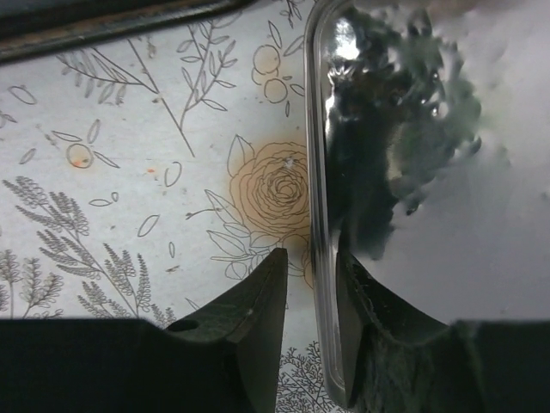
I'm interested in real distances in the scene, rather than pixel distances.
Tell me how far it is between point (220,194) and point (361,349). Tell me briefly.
About 9.3 cm apart.

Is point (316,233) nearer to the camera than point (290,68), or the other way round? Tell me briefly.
Point (290,68) is closer.

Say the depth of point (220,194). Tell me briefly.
That's 14.7 cm.

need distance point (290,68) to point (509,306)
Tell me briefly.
Estimated: 14.6 cm.

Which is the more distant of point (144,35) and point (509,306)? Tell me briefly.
The more distant is point (509,306).

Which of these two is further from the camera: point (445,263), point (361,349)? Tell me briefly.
It would be point (445,263).

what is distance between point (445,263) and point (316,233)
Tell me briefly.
They're about 5.9 cm apart.

